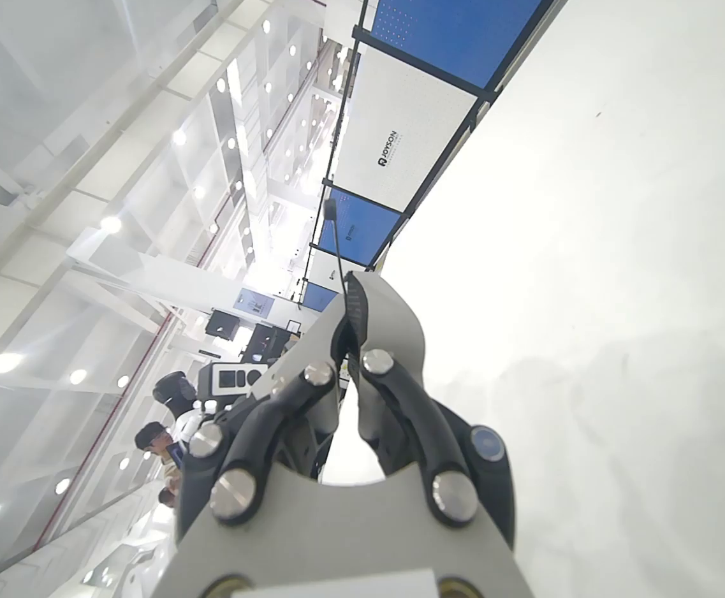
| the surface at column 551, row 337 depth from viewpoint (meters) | 0.18 |
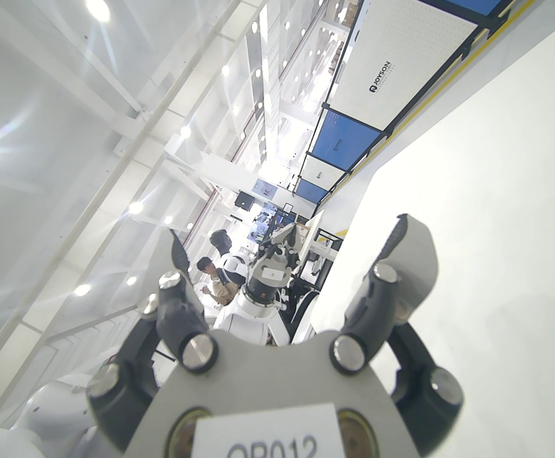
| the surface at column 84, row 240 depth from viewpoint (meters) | 4.83 |
